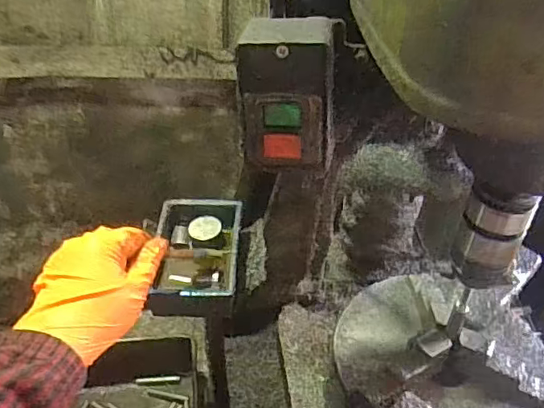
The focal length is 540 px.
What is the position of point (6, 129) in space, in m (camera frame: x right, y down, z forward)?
(-0.640, -0.179, 1.303)

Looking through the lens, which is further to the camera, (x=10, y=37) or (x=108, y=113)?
(x=108, y=113)

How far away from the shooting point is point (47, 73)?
118.3 centimetres

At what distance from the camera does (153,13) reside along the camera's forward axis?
1.128m

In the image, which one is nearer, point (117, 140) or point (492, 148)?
point (492, 148)

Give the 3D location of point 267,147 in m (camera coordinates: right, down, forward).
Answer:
(-0.002, -0.036, 0.339)

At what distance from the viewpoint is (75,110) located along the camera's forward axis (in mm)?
1286

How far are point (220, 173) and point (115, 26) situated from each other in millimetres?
471

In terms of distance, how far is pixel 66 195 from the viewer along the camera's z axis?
147.4 centimetres

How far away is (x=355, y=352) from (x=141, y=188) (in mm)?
1129

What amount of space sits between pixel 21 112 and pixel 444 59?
49.15 inches

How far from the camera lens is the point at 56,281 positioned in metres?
0.434

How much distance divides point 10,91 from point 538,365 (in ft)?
3.857

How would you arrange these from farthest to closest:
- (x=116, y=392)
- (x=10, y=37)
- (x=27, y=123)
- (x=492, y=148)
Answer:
(x=27, y=123) → (x=10, y=37) → (x=116, y=392) → (x=492, y=148)

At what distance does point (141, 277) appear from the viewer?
467mm

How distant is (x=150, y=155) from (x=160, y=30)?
377 millimetres

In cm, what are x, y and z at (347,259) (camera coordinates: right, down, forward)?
(9.5, 6.9, 68.1)

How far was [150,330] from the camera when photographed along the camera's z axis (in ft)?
3.363

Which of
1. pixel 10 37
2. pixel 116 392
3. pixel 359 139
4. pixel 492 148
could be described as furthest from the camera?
pixel 10 37

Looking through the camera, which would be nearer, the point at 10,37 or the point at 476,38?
the point at 476,38

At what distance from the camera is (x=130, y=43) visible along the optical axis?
45.47 inches

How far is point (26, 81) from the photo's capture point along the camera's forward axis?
1.202 meters

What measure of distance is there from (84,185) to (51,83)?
13.26 inches
